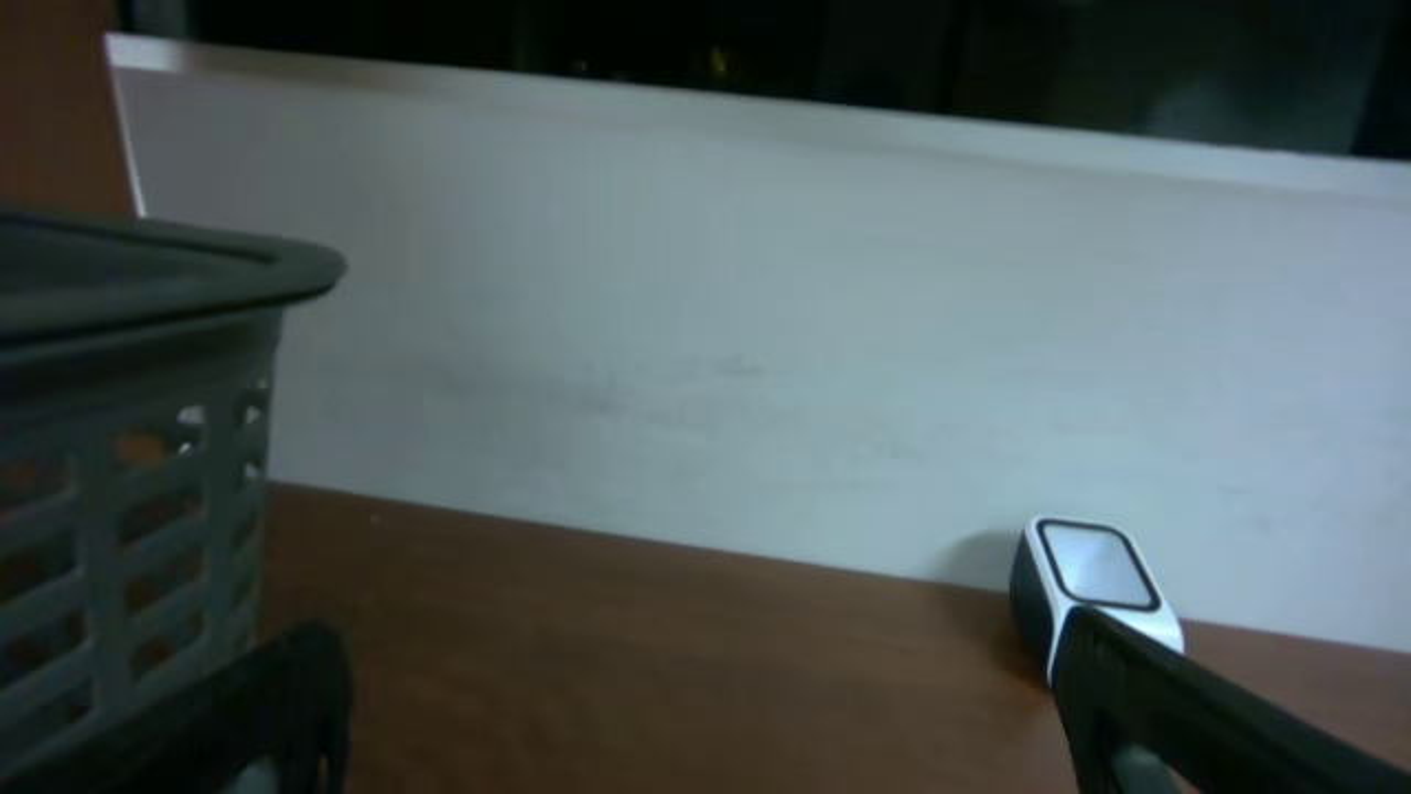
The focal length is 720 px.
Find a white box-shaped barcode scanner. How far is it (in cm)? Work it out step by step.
Position in the image: (1081, 565)
Endpoints: (1012, 608), (1149, 574)
Apparent size = sqrt((1149 - 1012)^2 + (608 - 574)^2) = 141 px
True size ≈ 10.0 cm
Depth = focal length * true size / apparent size = 720 * 10.0 / 141 = 51.1 cm
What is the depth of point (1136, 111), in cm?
53.9
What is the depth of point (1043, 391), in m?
0.584
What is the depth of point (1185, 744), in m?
0.071
